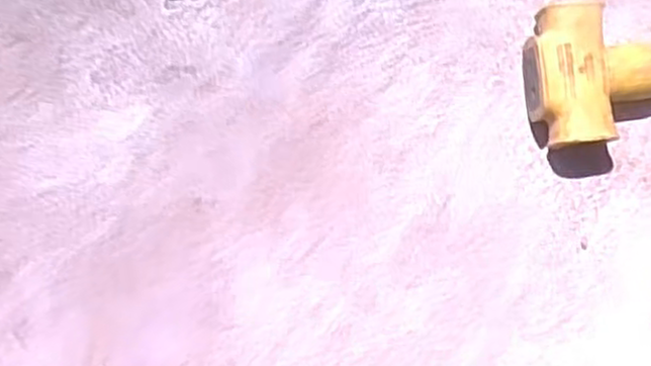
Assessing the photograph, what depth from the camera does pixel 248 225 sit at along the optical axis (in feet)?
1.586

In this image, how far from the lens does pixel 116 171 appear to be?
1.625 feet

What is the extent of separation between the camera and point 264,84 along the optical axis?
19.18 inches

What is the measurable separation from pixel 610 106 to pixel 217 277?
25.5cm

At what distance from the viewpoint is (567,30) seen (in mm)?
438

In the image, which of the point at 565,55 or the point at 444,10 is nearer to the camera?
the point at 565,55

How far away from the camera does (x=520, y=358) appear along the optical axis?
1.545 feet

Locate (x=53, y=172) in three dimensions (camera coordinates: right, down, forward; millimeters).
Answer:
(-161, -7, 497)

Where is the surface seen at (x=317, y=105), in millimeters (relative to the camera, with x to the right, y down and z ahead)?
(-4, -47, 481)

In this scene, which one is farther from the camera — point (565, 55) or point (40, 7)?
point (40, 7)

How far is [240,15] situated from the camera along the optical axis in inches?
19.37

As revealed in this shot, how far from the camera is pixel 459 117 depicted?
47.8 centimetres

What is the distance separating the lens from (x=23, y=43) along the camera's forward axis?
504mm

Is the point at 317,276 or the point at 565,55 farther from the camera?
the point at 317,276

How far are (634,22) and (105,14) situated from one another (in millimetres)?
329

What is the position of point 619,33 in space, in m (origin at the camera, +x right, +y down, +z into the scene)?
(0.185, -0.094, 0.471)

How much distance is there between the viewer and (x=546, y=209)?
472 millimetres

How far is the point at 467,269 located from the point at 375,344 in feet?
0.237

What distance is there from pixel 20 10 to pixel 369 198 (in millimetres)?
241

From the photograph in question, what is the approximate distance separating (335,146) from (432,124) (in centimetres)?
6.1

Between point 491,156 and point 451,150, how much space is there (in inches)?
1.00
